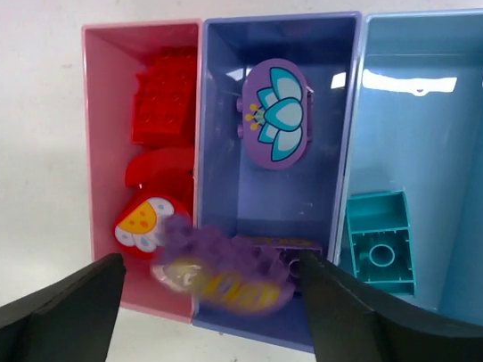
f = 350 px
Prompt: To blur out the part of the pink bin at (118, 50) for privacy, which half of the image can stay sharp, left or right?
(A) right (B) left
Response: A

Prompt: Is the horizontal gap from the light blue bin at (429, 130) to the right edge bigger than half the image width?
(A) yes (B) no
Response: B

